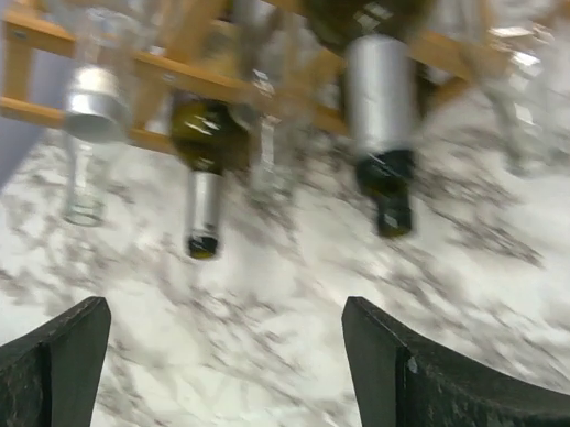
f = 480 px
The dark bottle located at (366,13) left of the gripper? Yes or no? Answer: No
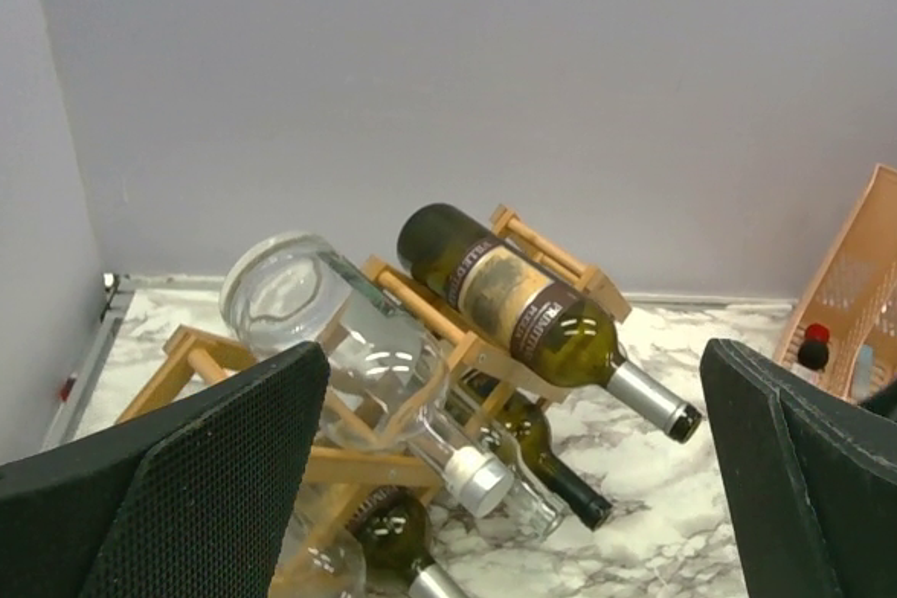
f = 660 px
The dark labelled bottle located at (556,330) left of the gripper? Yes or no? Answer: No
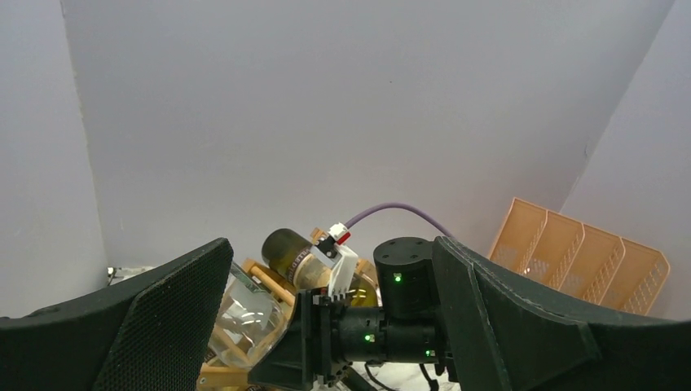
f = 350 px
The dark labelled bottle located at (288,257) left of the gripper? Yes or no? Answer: Yes
